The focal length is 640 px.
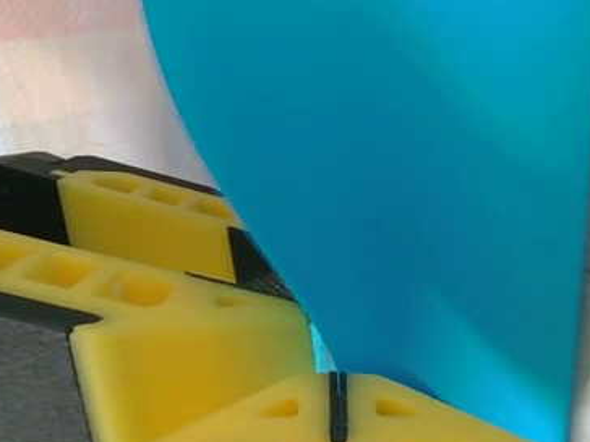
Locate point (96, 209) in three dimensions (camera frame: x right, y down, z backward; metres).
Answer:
(-0.043, -0.003, -0.141)

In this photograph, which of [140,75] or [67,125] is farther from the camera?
[67,125]

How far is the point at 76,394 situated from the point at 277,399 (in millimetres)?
28

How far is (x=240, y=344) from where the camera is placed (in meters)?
0.10

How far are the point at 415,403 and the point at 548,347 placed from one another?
25 mm

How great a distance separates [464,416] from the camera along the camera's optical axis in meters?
0.08

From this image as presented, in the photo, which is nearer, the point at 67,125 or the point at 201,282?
the point at 201,282

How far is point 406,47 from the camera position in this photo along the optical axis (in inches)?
3.55

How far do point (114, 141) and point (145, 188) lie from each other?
8.1cm

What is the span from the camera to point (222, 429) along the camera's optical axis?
0.250 ft

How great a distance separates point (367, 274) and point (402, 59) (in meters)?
0.03

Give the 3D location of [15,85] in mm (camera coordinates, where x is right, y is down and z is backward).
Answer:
(-136, -67, -313)

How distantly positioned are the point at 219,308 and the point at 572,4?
0.07 m

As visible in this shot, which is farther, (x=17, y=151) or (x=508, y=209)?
(x=17, y=151)

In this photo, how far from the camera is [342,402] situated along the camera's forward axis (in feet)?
0.27

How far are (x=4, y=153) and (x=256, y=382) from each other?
31.9 centimetres

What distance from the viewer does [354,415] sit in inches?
3.08

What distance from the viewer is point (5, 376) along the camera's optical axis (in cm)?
8.9

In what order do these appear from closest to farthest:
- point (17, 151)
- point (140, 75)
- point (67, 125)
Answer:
1. point (140, 75)
2. point (67, 125)
3. point (17, 151)

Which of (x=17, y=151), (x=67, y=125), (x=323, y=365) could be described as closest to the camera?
(x=323, y=365)

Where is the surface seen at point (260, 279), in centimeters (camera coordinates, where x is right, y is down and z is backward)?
(-0.7, 1.2, -13.9)

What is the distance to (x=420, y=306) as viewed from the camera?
98 mm

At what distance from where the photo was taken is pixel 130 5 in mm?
184
